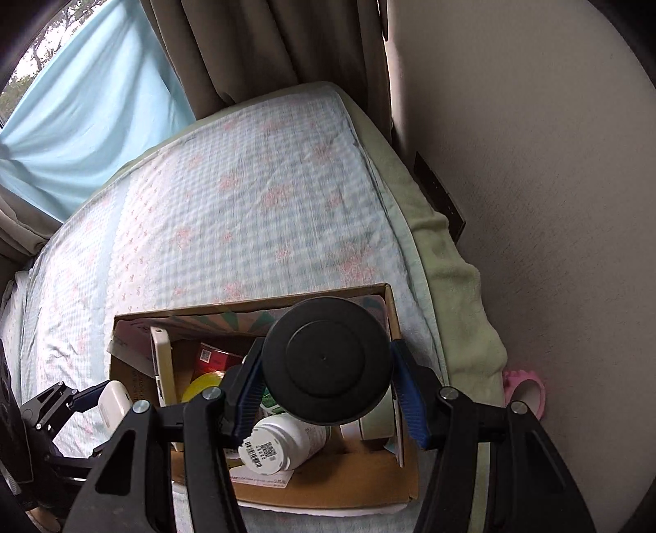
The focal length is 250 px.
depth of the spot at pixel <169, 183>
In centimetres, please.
The spot at pixel <169, 183> appears at a camera distance of 41.3cm.
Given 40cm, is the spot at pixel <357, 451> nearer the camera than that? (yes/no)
Yes
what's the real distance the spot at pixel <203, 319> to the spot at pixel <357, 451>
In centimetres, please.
A straight line from the spot at pixel <203, 319> to the spot at pixel <357, 451> would be 18.8cm long.
